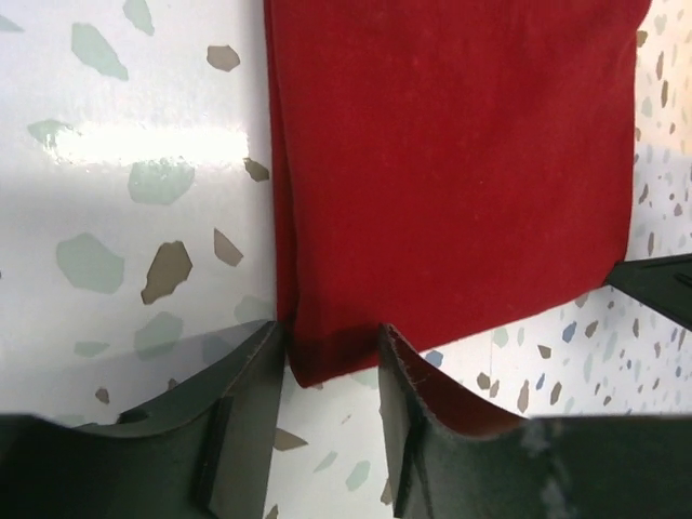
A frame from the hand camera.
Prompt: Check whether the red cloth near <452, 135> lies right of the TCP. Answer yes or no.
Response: Yes

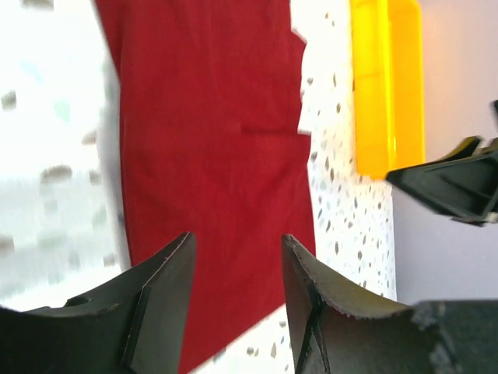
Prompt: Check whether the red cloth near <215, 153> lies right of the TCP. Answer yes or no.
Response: No

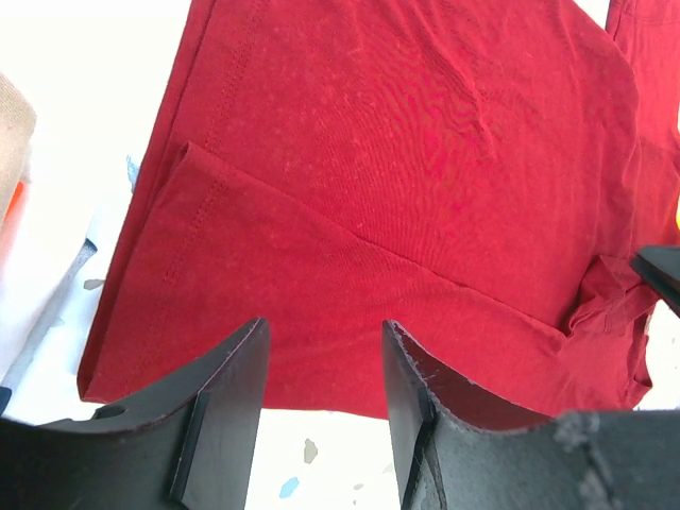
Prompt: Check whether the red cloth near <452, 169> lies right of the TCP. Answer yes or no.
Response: Yes

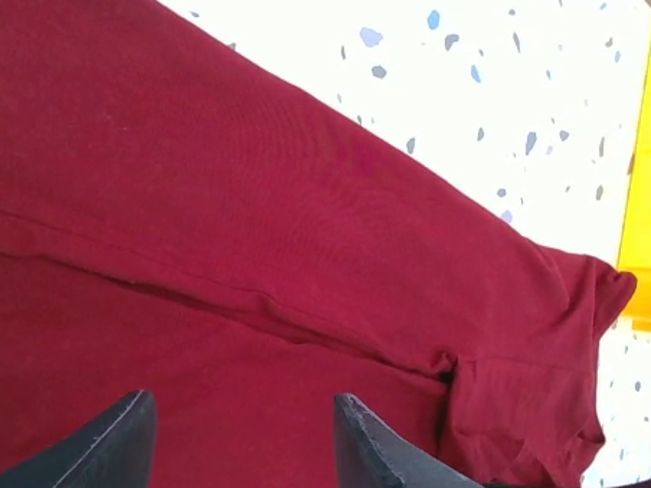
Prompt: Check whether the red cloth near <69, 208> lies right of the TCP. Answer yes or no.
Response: No

